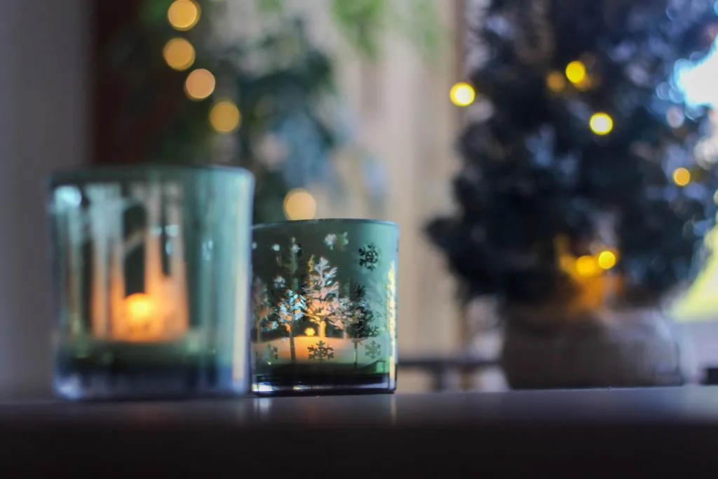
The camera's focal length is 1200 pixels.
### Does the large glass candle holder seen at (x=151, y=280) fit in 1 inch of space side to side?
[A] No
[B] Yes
A

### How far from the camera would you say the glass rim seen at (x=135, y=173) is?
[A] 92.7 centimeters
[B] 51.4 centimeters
B

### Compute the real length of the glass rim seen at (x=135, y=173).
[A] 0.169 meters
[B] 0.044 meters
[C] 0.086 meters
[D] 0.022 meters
C

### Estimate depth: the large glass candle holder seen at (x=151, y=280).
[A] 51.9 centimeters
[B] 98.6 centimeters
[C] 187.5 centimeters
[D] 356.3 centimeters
A

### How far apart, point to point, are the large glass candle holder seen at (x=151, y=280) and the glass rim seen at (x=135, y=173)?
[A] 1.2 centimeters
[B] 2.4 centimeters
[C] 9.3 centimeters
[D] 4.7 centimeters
D

